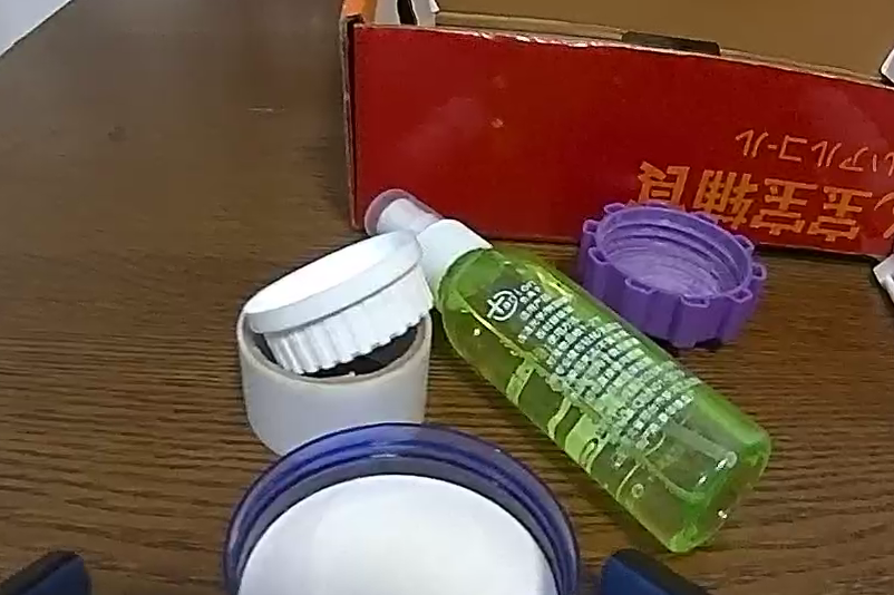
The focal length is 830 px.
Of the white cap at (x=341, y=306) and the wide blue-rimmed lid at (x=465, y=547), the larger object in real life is the wide blue-rimmed lid.
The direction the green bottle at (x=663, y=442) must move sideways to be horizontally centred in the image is left.
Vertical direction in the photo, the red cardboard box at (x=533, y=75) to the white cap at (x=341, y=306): down.
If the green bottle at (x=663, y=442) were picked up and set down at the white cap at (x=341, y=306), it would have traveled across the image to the left.
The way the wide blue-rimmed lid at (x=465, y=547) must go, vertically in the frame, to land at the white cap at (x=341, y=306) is up.
